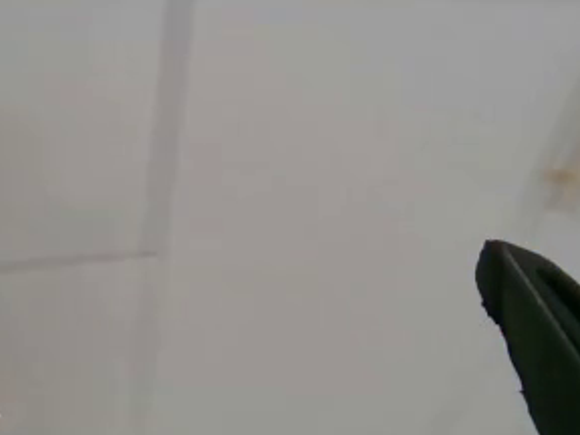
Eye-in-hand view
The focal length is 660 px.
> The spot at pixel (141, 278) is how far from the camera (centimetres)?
54.2 centimetres
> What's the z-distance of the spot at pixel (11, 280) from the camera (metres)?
0.476 metres
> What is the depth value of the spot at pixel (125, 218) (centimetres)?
50.2 centimetres
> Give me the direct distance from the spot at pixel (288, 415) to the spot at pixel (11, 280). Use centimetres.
40.4 centimetres
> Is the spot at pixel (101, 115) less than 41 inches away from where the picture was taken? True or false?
true
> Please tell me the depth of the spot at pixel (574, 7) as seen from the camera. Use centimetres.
61.3 centimetres
